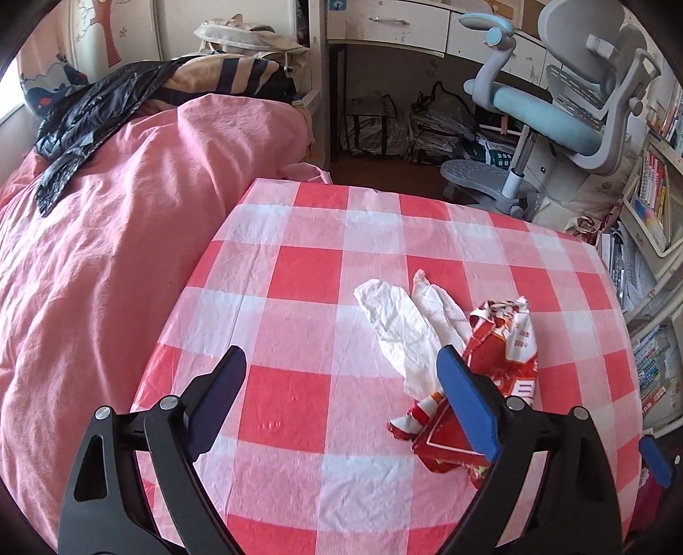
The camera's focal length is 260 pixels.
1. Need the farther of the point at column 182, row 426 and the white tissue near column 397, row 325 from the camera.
Looks like the white tissue near column 397, row 325.
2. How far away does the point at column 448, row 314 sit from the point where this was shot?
About 18.7 cm.
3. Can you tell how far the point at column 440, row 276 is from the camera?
About 21.8 cm.
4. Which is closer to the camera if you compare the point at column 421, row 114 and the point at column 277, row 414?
The point at column 277, row 414.
